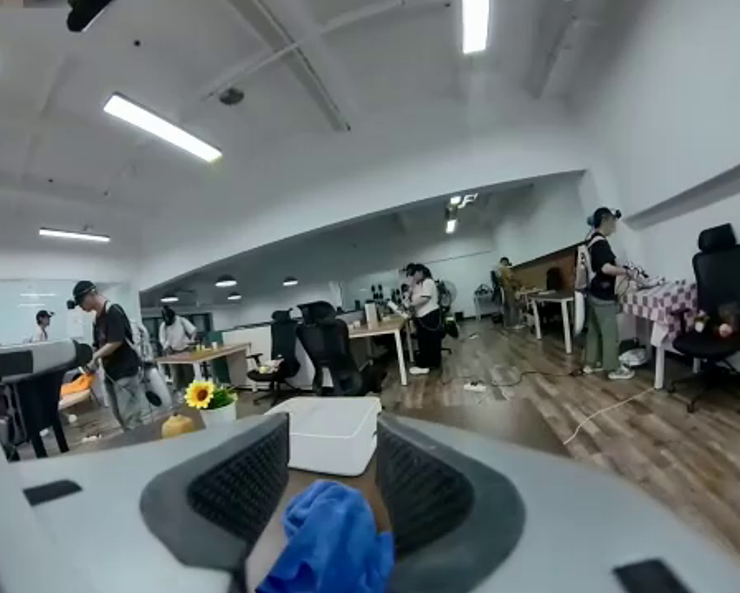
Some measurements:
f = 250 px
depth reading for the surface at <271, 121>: 2.55 m
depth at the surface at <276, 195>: 3.10 m
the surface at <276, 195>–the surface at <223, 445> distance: 3.57 m
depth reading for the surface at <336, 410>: 0.57 m
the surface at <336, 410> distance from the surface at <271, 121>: 3.35 m
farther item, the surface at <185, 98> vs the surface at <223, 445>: the surface at <185, 98>
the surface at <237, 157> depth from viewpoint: 3.03 m
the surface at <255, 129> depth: 2.61 m
